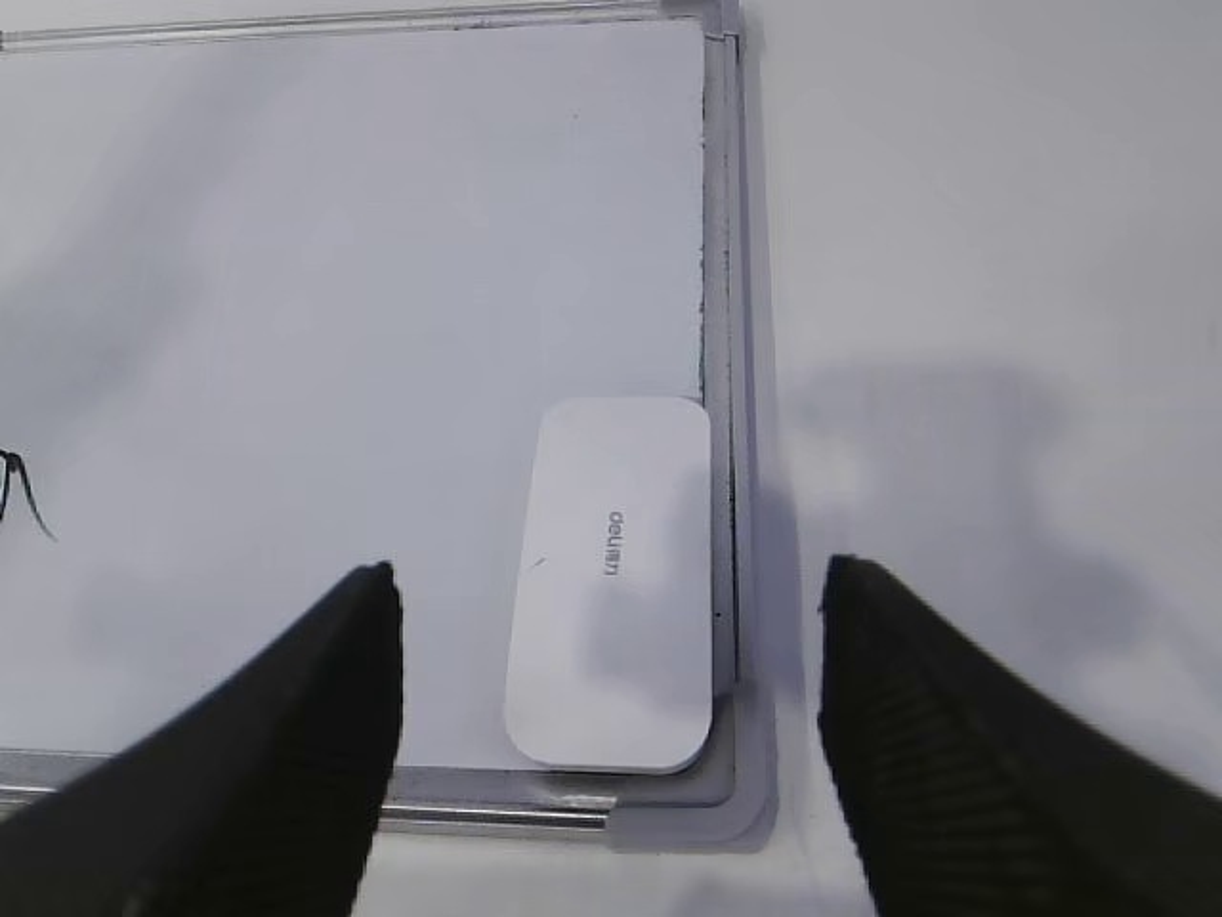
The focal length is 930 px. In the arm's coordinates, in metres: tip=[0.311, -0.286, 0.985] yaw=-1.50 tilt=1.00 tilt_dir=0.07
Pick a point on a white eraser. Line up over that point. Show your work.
White eraser: pixel (611, 583)
Spot straight below the gripper: (602, 860)
Gap right in the picture: about 0.004 m
Gap up in the picture: about 0.075 m
Picture right, in the arm's axes = (cos(yaw), sin(yaw)) = (cos(-1.50), sin(-1.50)) = (0.071, -0.997)
Picture up, in the arm's axes = (-sin(yaw), cos(yaw)) = (0.997, 0.071)
Move = gap right * picture right + gap up * picture up = 0.004 * (0.071, -0.997) + 0.075 * (0.997, 0.071) = (0.075, 0.001) m
New position = tip + move = (0.311, -0.286) + (0.075, 0.001) = (0.386, -0.285) m
Distance to move = sqrt(0.075^2 + 0.001^2) = 0.075 m
Lined up to begin with (within 0.02 m)? 0.075 >= 0.02, so no
